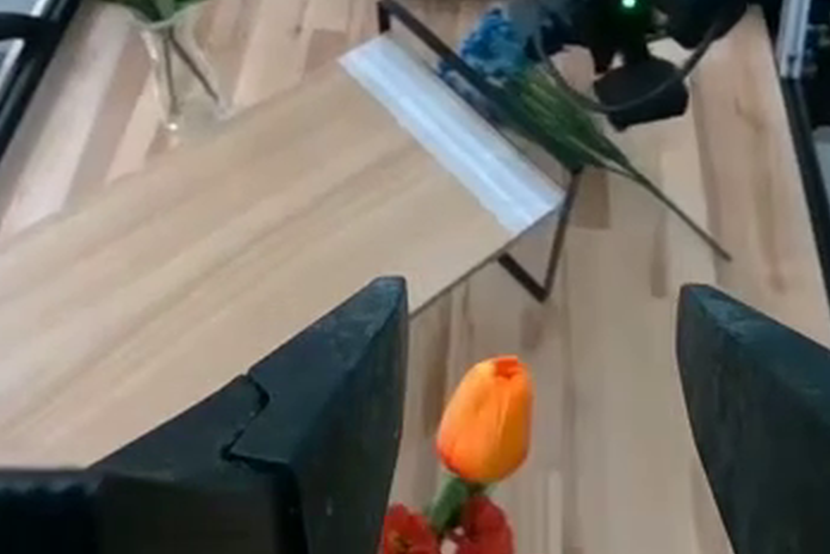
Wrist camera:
<question>If you stuck a marker halfway between the vase at column 184, row 111 and the orange bloom at column 487, row 416, which side of the marker would the orange bloom at column 487, row 416 be on, right or left?</question>
<answer>right</answer>
<question>If this scene were split into depth-ordered layers for compositing, would the layer for the vase at column 184, row 111 sit above the layer for the orange bloom at column 487, row 416?</question>
<answer>no</answer>
<question>With x increasing to the right across the image, is the x-coordinate of the vase at column 184, row 111 greater than that of the orange bloom at column 487, row 416?</question>
<answer>no</answer>
